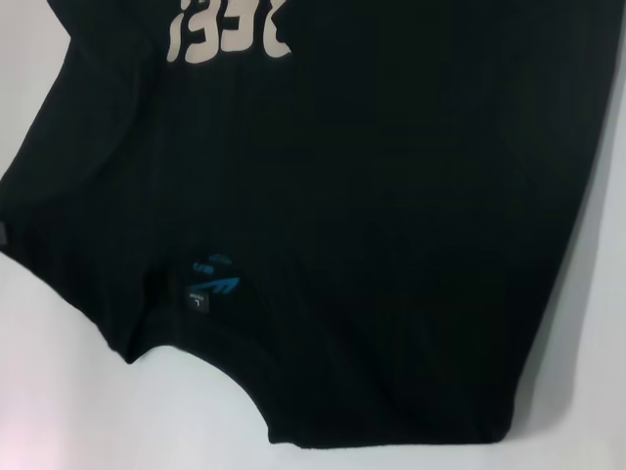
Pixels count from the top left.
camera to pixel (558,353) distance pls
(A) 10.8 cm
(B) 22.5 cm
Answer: (B) 22.5 cm
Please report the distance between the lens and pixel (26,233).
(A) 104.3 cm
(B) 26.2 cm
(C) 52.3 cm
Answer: (C) 52.3 cm
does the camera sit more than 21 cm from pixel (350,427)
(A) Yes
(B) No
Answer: (A) Yes
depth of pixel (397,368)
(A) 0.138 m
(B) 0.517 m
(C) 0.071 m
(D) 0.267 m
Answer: (D) 0.267 m
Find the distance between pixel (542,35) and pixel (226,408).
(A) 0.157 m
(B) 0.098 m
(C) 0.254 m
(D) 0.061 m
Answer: (C) 0.254 m
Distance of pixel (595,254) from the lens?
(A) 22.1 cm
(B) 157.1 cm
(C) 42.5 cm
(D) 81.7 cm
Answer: (A) 22.1 cm
